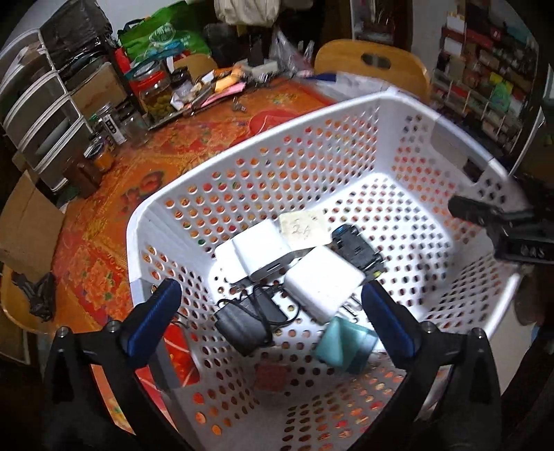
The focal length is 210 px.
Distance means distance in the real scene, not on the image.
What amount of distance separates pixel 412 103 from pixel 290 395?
334mm

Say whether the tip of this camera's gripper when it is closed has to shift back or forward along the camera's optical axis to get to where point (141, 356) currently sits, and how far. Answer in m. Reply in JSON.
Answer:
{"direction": "back", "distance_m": 0.072}

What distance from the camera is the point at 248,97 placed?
1.658 ft

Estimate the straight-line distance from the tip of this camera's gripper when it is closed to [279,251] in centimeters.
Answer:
5.5

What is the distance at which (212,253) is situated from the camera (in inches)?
9.31

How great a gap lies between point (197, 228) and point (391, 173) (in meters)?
0.261

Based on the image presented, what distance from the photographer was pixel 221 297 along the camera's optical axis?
0.715ft

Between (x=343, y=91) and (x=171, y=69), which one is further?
(x=171, y=69)

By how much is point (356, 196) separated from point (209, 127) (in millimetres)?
372

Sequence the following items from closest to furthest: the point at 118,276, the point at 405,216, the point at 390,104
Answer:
the point at 390,104
the point at 405,216
the point at 118,276

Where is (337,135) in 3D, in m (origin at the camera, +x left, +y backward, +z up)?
(-0.072, -0.210, 0.091)

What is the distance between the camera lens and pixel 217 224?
216mm

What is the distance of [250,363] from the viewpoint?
6.89 inches

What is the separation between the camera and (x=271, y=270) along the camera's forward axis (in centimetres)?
19.2

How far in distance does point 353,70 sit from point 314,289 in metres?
0.710

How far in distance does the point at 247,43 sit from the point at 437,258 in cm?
112.9

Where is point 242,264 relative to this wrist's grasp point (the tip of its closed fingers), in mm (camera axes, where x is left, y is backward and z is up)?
(27, -63, -8)

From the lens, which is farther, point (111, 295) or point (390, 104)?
point (111, 295)

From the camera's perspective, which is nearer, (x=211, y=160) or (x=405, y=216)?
(x=211, y=160)

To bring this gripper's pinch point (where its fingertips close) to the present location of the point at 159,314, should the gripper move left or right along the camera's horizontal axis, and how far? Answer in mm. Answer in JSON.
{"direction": "left", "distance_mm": 52}

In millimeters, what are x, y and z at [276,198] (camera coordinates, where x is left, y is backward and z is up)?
(-5, -231, 22)

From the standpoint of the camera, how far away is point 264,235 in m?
0.196

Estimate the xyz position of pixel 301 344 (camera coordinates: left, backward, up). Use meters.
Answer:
(-0.029, -0.181, -0.124)

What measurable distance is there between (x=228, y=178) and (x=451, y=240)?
27.6 centimetres

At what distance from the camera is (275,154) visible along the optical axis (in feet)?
0.630

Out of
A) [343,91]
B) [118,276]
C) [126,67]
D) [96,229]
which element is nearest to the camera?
[118,276]

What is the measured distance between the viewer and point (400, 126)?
203 millimetres
